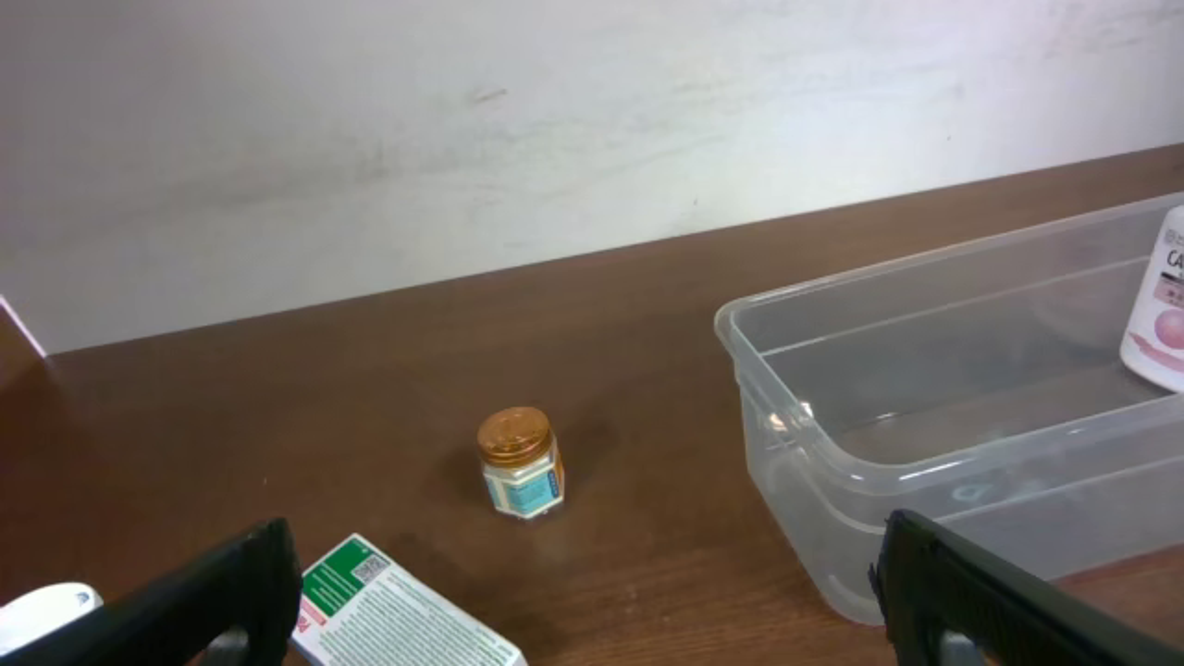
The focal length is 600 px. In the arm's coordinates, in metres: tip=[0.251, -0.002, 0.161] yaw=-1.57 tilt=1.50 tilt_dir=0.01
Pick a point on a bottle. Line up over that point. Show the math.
Bottle: at (515, 437)
Spot straight below the gripper: below the picture
Gap right in the picture ≈ -0.061 m
Gap up in the picture ≈ 0.178 m
Picture right, in the arm's axes = (cos(yaw), sin(yaw)) = (cos(-1.57), sin(-1.57)) = (0.001, -1.000)
Picture up, in the arm's axes = (-sin(yaw), cos(yaw)) = (1.000, 0.001)
Move = gap right × picture right + gap up × picture up = -0.061 × (0.001, -1.000) + 0.178 × (1.000, 0.001) = (0.178, 0.061) m
New position = tip + move = (0.251, -0.002) + (0.178, 0.061) = (0.429, 0.059) m
Distance to move = √(0.178² + 0.061²) = 0.188 m
Lined up before the move (within 0.02 m)? 0.188 ≥ 0.02, so no
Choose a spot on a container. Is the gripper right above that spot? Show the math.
Container: at (944, 398)
Spot straight below the gripper: below the picture
Gap right in the picture ≈ 0.184 m
Gap up in the picture ≈ 0.224 m
Picture right, in the arm's axes = (cos(yaw), sin(yaw)) = (cos(-1.57), sin(-1.57)) = (0.001, -1.000)
Picture up, in the arm's axes = (-sin(yaw), cos(yaw)) = (1.000, 0.001)
Move = gap right × picture right + gap up × picture up = 0.184 × (0.001, -1.000) + 0.224 × (1.000, 0.001) = (0.224, -0.184) m
New position = tip + move = (0.251, -0.002) + (0.224, -0.184) = (0.475, -0.186) m
Distance to move = √(0.224² + (-0.184)²) = 0.290 m
Lined up (within 0.02 m)? 0.290 ≥ 0.02, so no
